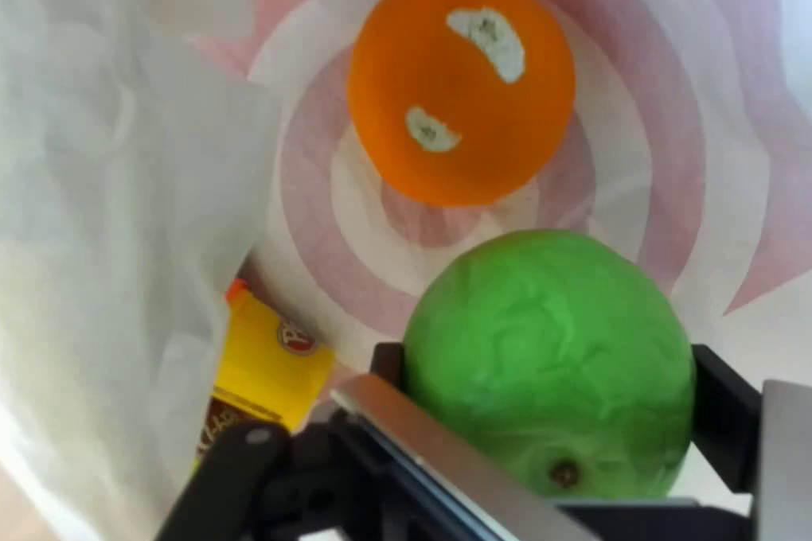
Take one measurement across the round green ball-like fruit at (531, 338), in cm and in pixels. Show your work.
Physical span: about 7.3 cm
Opposite edges: (443, 270), (685, 457)
Span in pixels = sqrt((685 - 443)^2 + (457 - 270)^2) = 306 px
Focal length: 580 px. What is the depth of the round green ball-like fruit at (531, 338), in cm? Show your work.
Depth = focal length * physical span / span in pixels = 580 * 7.3 / 306 = 13.8 cm
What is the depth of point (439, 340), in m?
0.14
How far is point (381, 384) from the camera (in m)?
0.12
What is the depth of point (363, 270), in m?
0.25
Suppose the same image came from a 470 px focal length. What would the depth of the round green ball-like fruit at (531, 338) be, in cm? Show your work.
Depth = focal length * physical span / span in pixels = 470 * 7.3 / 306 = 11.2 cm
